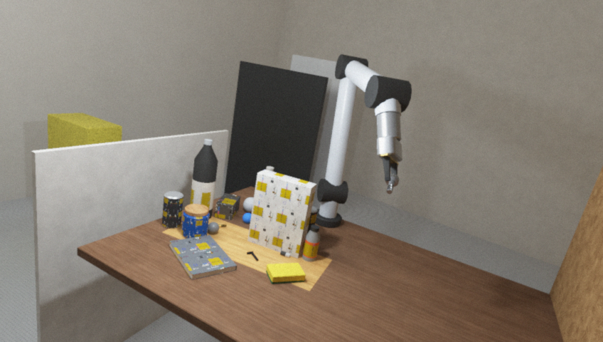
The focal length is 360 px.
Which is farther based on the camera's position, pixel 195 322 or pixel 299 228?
pixel 299 228

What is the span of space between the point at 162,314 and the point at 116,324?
0.285 meters

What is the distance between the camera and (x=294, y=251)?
49.74 inches

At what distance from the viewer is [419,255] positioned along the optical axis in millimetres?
1457

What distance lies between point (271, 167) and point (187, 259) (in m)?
0.497

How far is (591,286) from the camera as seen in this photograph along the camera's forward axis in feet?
3.290

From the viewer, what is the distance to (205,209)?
4.189 ft

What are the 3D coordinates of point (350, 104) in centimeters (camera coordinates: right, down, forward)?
(20.0, -27.3, 149.6)

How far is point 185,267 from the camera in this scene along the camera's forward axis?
3.553 feet

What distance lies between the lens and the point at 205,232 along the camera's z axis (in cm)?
127.8

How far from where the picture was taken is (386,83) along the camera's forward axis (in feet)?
3.513

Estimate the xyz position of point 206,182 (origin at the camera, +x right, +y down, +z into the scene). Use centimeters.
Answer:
(-35.8, 4.2, 137.4)

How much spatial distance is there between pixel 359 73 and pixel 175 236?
864mm

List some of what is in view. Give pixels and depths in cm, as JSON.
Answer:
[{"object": "jar", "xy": [195, 221], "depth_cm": 123.8}, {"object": "bottle", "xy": [204, 177], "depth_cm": 136.5}, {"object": "can", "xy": [172, 209], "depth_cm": 128.6}]

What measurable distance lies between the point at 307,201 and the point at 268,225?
17.7cm

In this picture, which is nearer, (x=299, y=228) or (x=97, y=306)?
(x=299, y=228)

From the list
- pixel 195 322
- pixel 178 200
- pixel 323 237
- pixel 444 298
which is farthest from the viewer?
pixel 323 237

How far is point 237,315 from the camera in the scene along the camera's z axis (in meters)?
0.936
